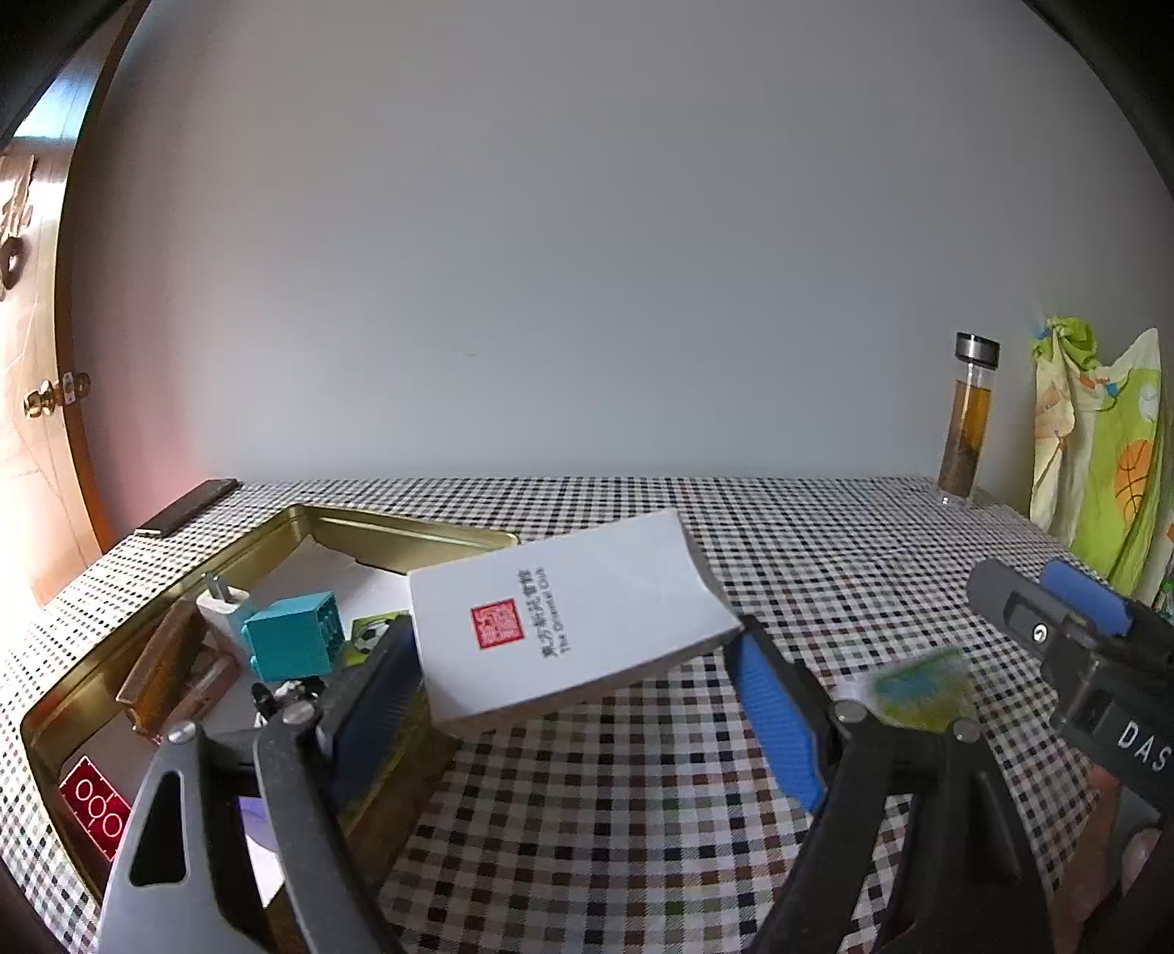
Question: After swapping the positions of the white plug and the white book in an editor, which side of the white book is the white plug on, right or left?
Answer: right

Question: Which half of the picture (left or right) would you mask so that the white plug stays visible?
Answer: right

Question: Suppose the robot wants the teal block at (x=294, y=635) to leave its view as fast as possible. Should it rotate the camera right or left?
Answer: right

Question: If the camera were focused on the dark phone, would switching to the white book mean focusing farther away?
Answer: no

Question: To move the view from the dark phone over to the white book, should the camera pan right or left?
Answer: right

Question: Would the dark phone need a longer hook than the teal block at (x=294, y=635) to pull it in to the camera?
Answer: yes

